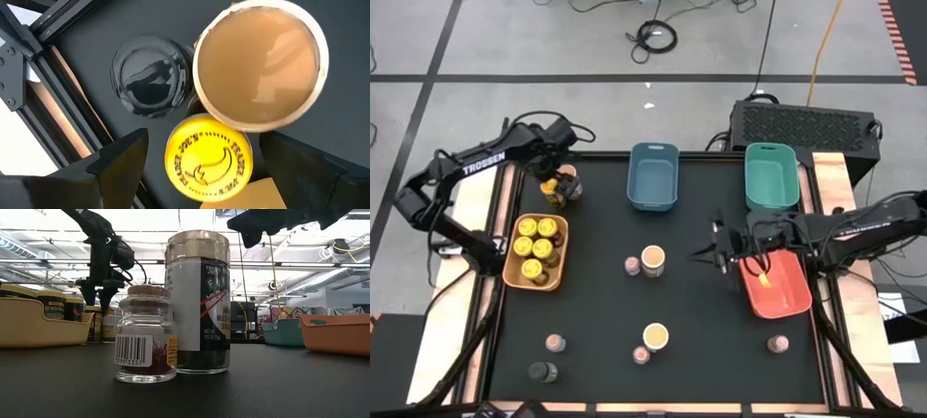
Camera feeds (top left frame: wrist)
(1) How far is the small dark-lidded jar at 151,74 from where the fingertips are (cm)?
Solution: 4.7 centimetres
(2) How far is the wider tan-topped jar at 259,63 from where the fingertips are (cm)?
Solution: 5.2 centimetres
